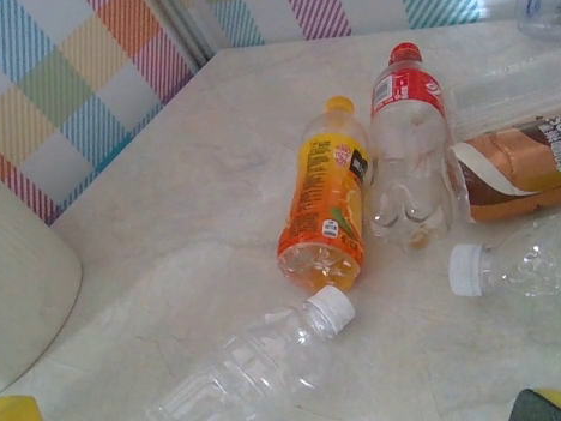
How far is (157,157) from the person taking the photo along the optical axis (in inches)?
26.64

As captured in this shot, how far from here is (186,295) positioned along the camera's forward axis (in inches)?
17.53

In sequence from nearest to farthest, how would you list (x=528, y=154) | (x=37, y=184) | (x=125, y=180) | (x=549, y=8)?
(x=528, y=154) < (x=549, y=8) < (x=125, y=180) < (x=37, y=184)

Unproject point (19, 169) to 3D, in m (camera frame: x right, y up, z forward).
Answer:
(-0.400, 0.062, 0.713)

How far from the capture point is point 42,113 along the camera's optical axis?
0.724m

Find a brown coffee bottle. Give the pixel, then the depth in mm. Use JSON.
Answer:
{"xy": [550, 167], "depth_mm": 298}

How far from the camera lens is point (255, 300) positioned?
0.401 metres

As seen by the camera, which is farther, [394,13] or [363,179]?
[394,13]

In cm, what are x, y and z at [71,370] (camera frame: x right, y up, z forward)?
(-20.6, -15.7, 44.9)

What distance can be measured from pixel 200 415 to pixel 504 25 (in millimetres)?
481

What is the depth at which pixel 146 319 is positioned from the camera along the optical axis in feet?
1.471

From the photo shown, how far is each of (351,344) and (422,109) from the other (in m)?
0.195

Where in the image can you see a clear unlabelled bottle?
(245,389)

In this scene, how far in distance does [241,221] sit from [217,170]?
0.373 feet

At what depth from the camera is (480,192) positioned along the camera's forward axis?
30.7 centimetres

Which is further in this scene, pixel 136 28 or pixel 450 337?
pixel 136 28

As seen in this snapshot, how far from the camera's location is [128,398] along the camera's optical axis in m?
0.389

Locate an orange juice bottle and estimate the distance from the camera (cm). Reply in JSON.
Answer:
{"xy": [323, 208], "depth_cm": 34.9}

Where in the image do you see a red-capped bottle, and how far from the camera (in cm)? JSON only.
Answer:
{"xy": [406, 149], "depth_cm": 36.1}

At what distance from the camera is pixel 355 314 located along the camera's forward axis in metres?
0.345

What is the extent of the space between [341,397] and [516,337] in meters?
0.115
